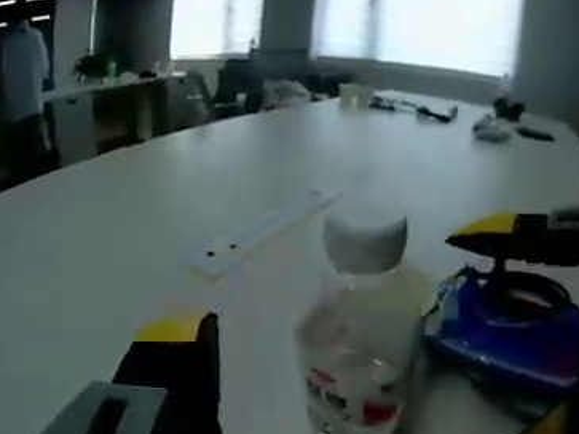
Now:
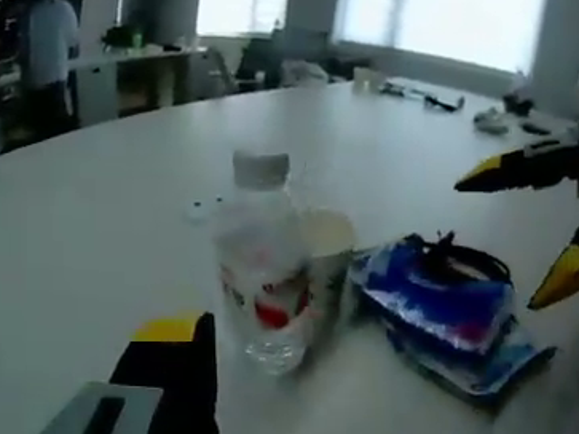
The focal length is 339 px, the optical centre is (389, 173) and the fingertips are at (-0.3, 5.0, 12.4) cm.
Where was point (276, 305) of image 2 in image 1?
[387, 402]
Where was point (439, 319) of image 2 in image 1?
[529, 361]
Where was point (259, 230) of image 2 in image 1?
[368, 321]
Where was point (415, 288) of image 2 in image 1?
[493, 329]
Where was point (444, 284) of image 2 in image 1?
[523, 321]
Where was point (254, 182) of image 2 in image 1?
[365, 265]
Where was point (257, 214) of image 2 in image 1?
[368, 302]
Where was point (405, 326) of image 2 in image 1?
[494, 373]
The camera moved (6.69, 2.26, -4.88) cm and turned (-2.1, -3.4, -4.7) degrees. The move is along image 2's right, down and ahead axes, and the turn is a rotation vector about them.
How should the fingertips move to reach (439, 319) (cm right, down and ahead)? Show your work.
Match in image 1: (529, 361)
Lens distortion: too large to triangulate
Depth ≈ 27.0 cm
Right of the camera ≈ 4.3 cm
Down from the camera ≈ 12.6 cm
From the fingertips = (right, down, depth) - fingertips = (4.3, 12.6, 27.0) - (-0.3, 5.0, 12.4) = (4.6, 7.6, 14.6) cm
Is that point where the fingertips would close? no
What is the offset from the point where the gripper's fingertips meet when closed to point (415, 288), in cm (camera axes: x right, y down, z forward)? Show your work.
Match in image 1: (493, 329)
Lens distortion: too large to triangulate
Depth ≈ 29.8 cm
Right of the camera ≈ 2.4 cm
Down from the camera ≈ 10.5 cm
From the fingertips = (right, down, depth) - fingertips = (2.4, 10.5, 29.8) - (-0.3, 5.0, 12.4) = (2.7, 5.5, 17.4) cm
Is that point where the fingertips would close? no
